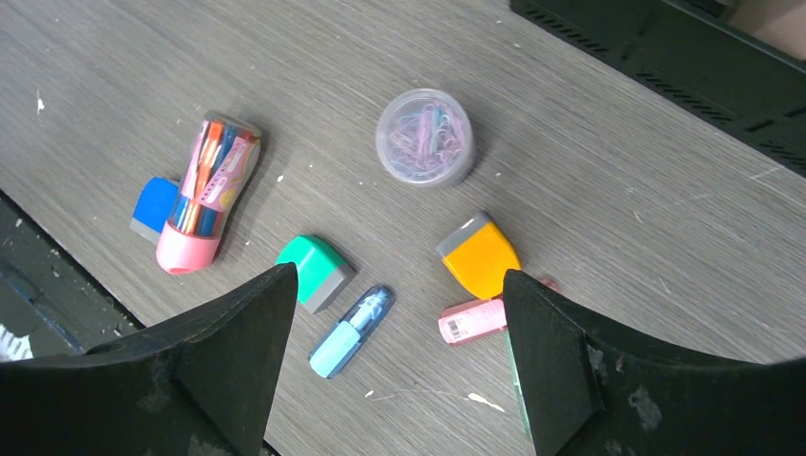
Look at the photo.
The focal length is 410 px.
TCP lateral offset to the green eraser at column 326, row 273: 0.06 m left
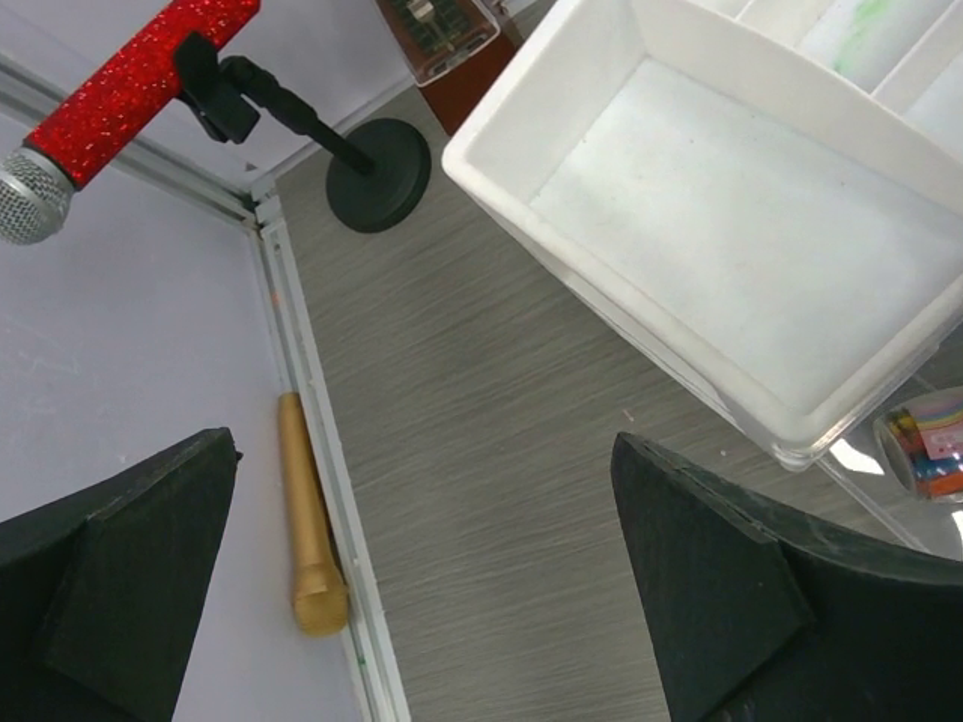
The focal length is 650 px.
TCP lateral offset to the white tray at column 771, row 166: 0.14 m right
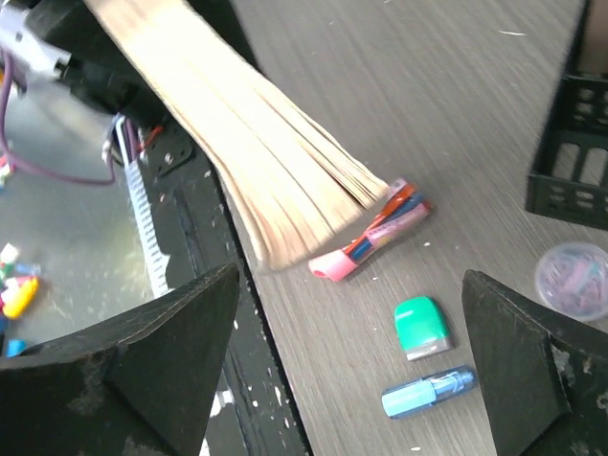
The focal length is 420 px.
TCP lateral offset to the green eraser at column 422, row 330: 0.06 m right
